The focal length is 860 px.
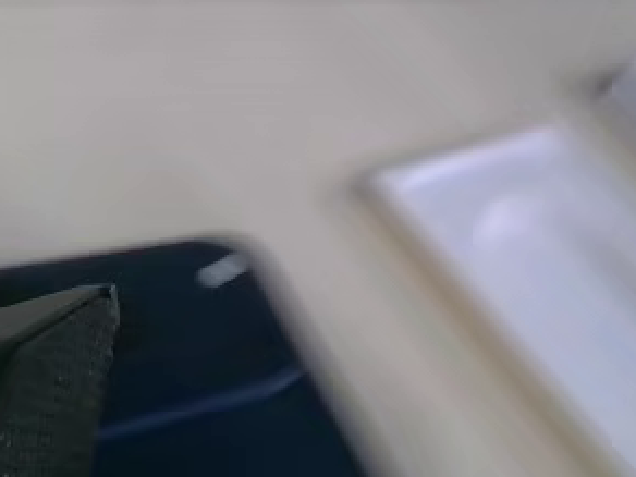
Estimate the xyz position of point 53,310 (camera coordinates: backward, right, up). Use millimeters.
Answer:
(-90, -28, -7)

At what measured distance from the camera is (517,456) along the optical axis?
0.20m

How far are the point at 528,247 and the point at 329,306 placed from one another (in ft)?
0.24

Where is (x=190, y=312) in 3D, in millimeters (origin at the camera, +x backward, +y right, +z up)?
(-185, -27, -16)

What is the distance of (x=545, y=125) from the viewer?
30.5 cm

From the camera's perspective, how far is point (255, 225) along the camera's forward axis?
8.64 inches

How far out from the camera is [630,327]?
0.24 m

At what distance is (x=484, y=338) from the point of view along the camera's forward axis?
0.727 feet

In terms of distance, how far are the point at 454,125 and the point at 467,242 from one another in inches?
2.17

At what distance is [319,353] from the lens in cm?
19.8

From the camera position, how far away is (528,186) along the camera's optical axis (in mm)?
273

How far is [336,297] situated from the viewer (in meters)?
0.21

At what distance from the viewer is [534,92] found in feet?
1.04

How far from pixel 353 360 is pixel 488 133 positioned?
118 millimetres

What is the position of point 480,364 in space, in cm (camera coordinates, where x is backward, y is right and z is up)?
(-21.4, 4.1, -3.2)
